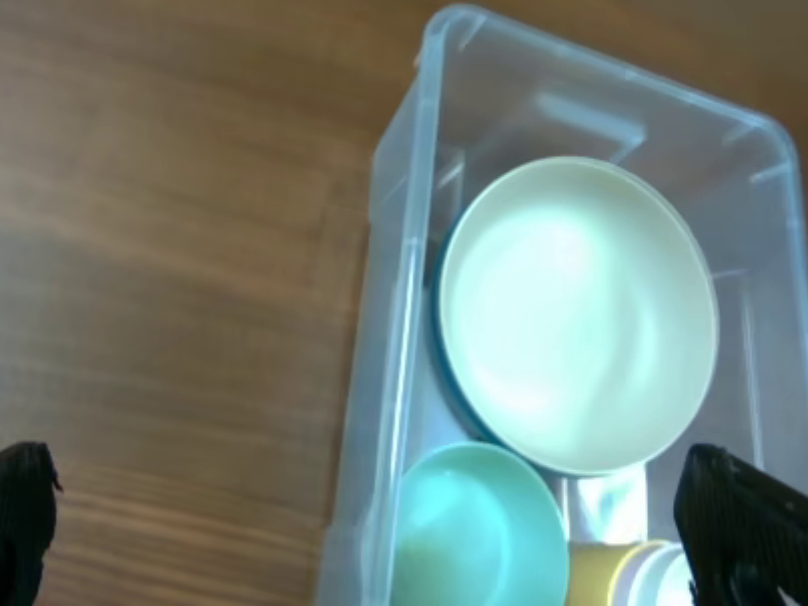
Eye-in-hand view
Question: How far ahead of the fingertips, along the approach axis, is the container near (518,97)?
Answer: The container near (518,97): 36.1cm.

Question: How far forward until the jaws are level with the green bowl near (482,548)?
Answer: 20.5cm in the pointing direction.

Question: quick check: the container near (518,97) left or right of the tool tip
Answer: I'm going with right.

Question: Which side would I find the green bowl near (482,548) on relative to my fingers, left or right?
Answer: Right!

